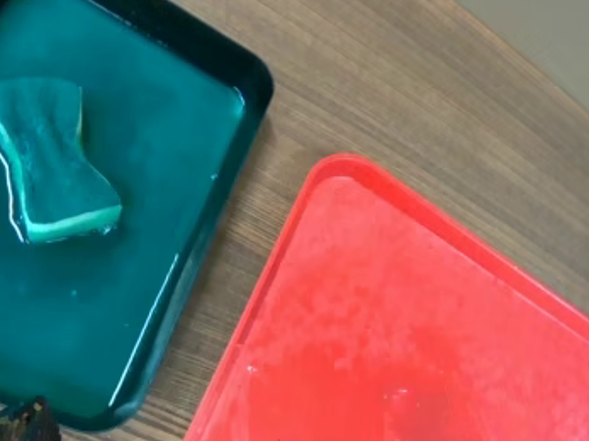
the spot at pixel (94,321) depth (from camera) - 33.4 cm
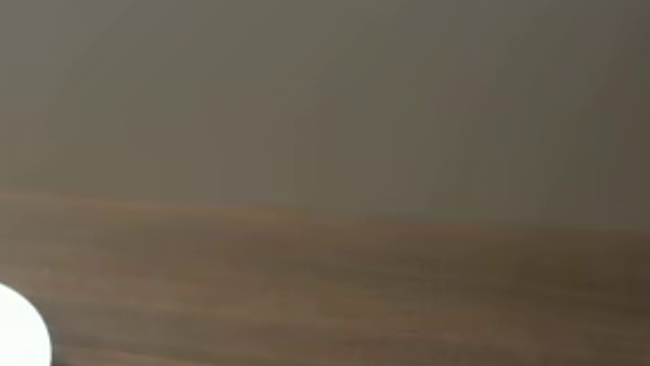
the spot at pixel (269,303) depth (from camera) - 48.6 cm
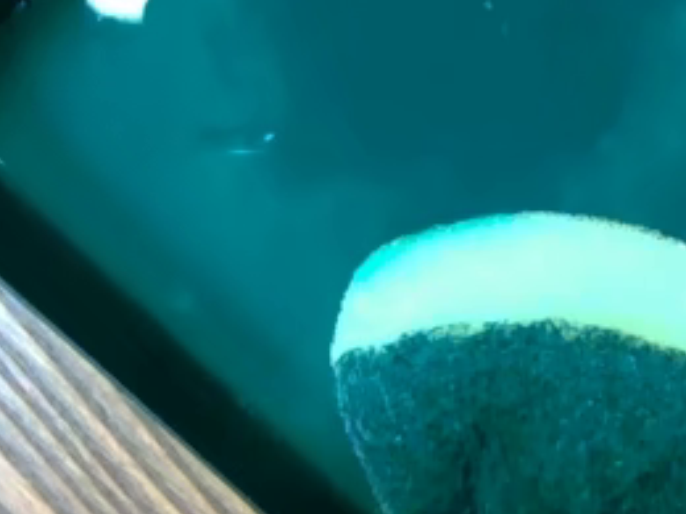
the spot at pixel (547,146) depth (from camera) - 23.8 cm
